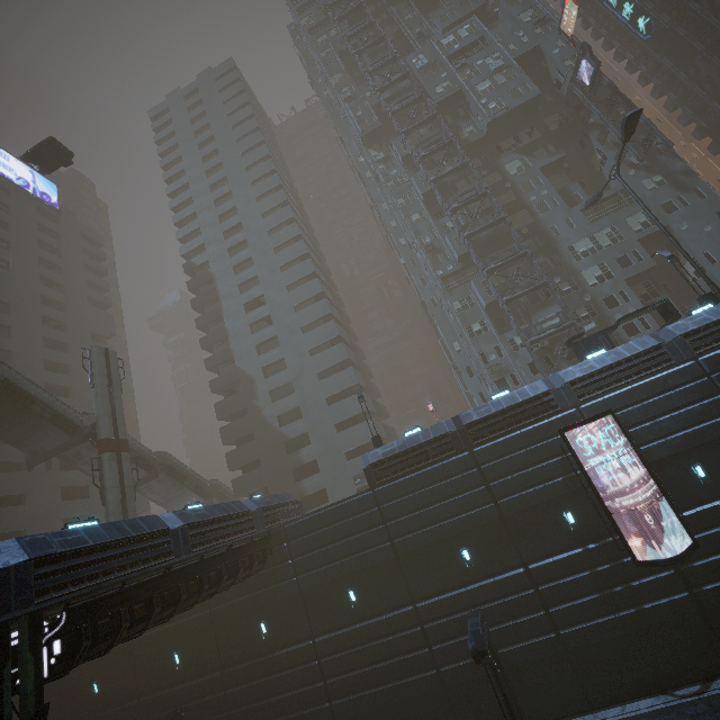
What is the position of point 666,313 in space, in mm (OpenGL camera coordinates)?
(18774, 2859, -22047)

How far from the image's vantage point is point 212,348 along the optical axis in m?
44.8

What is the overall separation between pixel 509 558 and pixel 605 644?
4951 mm

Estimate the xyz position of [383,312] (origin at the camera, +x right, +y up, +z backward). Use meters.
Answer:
(4.82, 9.99, -75.19)

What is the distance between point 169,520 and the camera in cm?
1559

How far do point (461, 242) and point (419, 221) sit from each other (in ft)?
21.3

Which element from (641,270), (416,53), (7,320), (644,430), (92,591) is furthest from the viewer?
(416,53)

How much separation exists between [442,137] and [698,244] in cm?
2665

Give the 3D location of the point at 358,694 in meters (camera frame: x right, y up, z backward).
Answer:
(-0.09, -17.05, -18.34)

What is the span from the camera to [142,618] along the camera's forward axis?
13.0m

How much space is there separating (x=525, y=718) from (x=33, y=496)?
40570mm

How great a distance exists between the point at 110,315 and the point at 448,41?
188 feet

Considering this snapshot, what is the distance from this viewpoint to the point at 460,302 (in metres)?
37.2

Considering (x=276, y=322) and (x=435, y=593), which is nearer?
(x=435, y=593)

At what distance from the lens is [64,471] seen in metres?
36.1

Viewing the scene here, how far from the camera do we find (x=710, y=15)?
3897 cm

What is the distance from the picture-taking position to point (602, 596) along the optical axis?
1659 centimetres

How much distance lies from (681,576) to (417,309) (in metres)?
56.4

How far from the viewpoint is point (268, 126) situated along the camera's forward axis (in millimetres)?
63531

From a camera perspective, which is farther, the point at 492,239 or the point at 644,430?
the point at 492,239

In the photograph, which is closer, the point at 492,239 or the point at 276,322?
the point at 492,239

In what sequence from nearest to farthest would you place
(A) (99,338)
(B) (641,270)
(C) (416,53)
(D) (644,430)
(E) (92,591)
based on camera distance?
(E) (92,591), (D) (644,430), (B) (641,270), (C) (416,53), (A) (99,338)

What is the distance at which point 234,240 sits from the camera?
4791cm
